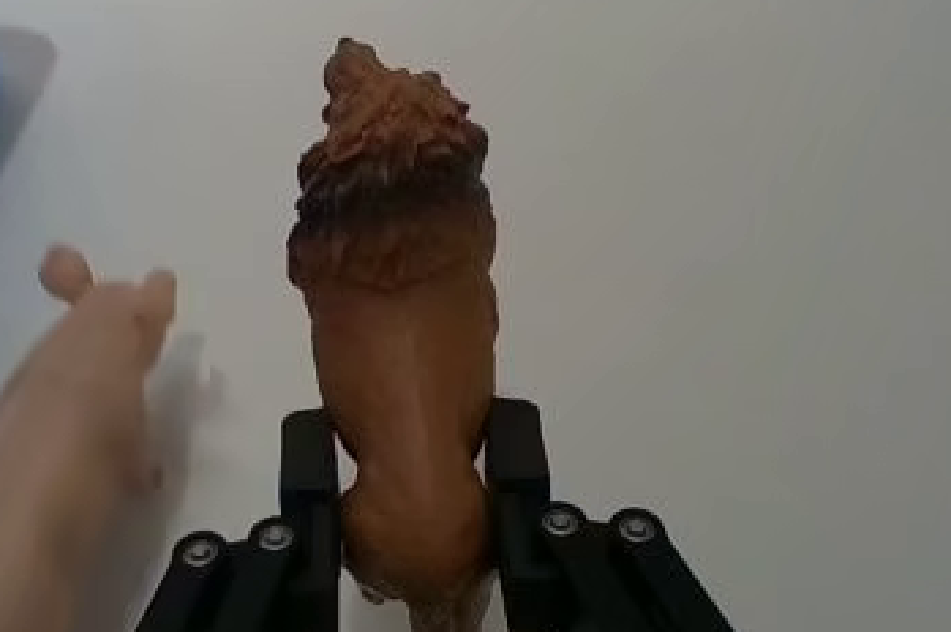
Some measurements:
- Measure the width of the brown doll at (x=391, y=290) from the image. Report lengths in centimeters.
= 2.9
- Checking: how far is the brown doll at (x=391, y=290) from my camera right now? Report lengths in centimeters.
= 16.5
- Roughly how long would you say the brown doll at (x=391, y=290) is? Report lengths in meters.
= 0.080
